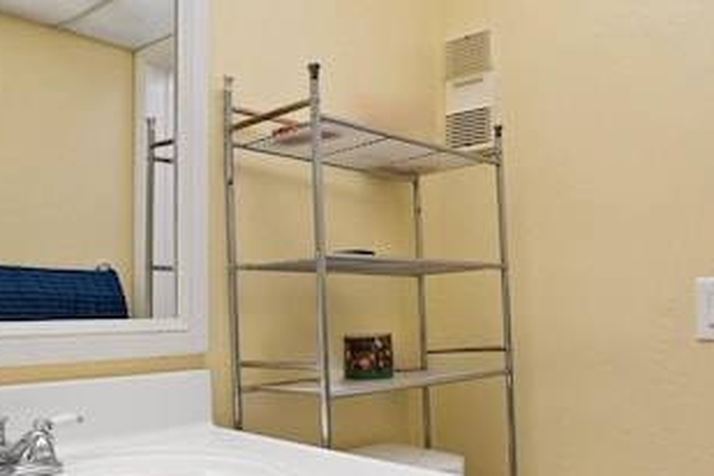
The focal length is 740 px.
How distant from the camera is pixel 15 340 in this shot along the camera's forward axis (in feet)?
3.61

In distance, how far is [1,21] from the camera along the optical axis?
3.85ft

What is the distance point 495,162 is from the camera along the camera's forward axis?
1683 millimetres

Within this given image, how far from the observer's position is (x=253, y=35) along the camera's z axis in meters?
1.52

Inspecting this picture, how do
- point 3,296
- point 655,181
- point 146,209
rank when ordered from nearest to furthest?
point 3,296, point 146,209, point 655,181

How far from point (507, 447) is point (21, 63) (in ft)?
4.12

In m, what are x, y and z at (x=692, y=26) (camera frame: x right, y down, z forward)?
(0.65, -0.40, 1.53)

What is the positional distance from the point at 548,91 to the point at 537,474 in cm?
86

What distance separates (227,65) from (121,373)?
62cm

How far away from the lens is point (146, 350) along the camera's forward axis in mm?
1254

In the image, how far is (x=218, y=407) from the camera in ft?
4.49

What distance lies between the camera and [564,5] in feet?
5.63

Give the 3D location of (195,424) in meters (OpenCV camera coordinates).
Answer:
(-0.29, 0.33, 1.27)

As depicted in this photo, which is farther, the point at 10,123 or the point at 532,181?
the point at 532,181

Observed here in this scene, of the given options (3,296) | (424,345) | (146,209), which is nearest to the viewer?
(3,296)

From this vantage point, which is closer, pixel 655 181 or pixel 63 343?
pixel 63 343

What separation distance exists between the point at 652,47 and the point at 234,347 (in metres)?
1.03

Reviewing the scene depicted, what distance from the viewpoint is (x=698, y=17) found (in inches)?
59.8

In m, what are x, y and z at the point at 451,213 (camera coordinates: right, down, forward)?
(0.23, -0.05, 1.88)

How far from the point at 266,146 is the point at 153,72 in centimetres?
26

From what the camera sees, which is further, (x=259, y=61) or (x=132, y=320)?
(x=259, y=61)

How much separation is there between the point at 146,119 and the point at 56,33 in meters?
0.19

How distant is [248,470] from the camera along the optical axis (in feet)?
3.33
